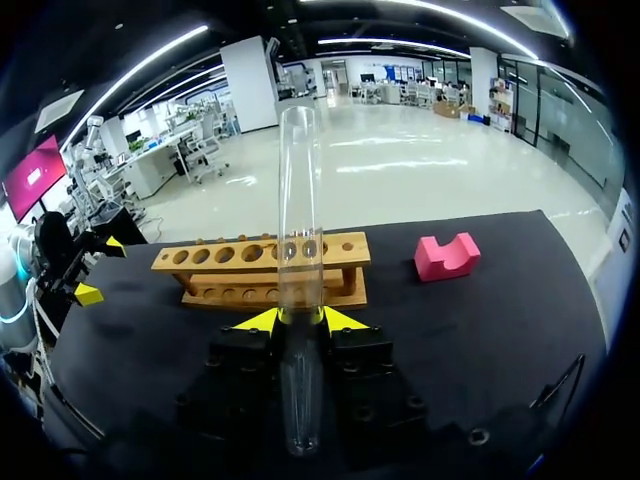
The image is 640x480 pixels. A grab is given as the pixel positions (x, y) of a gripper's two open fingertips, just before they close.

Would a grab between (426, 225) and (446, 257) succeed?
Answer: No

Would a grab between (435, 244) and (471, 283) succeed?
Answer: Yes

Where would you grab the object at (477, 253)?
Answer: [[441, 243], [467, 283]]

